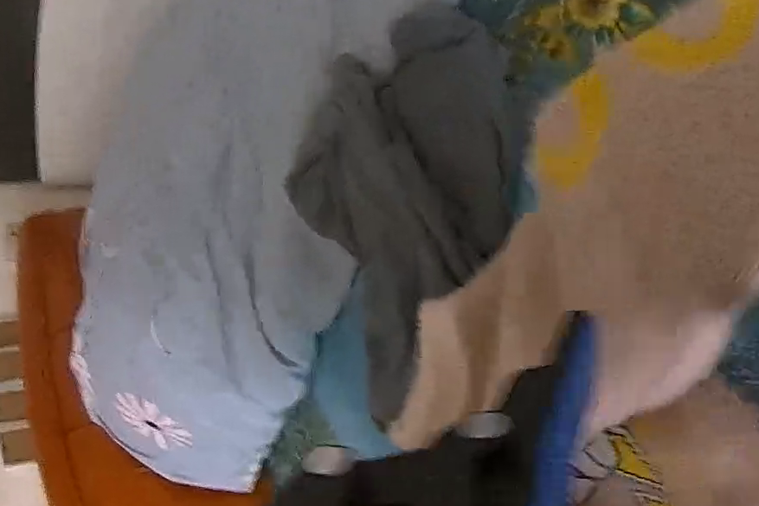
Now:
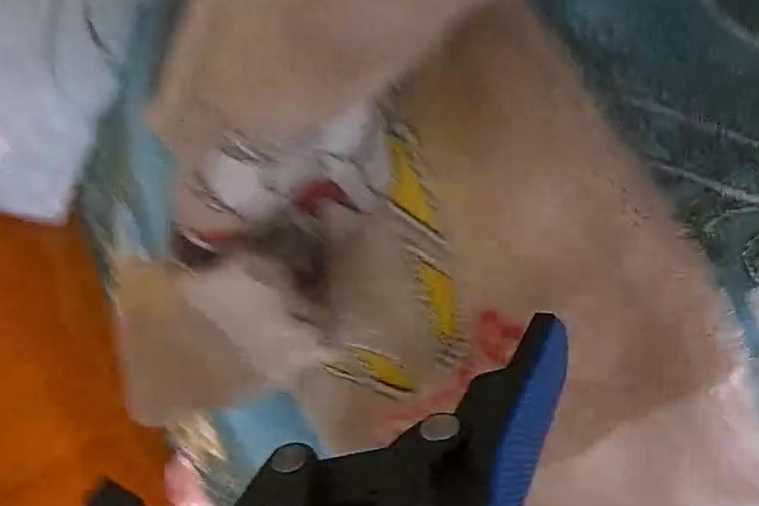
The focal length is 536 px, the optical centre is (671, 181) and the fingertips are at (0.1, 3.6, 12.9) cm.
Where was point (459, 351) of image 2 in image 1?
out of view
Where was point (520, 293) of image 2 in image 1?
out of view
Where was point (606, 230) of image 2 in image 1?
out of view
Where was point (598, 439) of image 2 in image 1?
out of view
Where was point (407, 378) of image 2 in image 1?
out of view
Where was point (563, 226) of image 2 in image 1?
[740, 466]
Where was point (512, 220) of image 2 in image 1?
[709, 469]
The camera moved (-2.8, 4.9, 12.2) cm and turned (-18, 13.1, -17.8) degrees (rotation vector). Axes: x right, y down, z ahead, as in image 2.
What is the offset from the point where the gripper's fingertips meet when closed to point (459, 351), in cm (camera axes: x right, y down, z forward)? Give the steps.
In image 1: out of view, so can't triangulate
Depth ≈ 21.3 cm
Right of the camera ≈ -9.3 cm
Down from the camera ≈ 7.4 cm
Offset = (right, down, depth) − fingertips = (-9.3, 7.4, 21.3) − (0.1, 3.6, 12.9) = (-9.4, 3.8, 8.4) cm
Between the fingers? no
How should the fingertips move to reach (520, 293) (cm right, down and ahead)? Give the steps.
In image 1: out of view, so can't triangulate
Depth ≈ 19.1 cm
Right of the camera ≈ -5.6 cm
Down from the camera ≈ 4.2 cm
Offset = (right, down, depth) − fingertips = (-5.6, 4.2, 19.1) − (0.1, 3.6, 12.9) = (-5.7, 0.6, 6.2) cm
Between the fingers? no
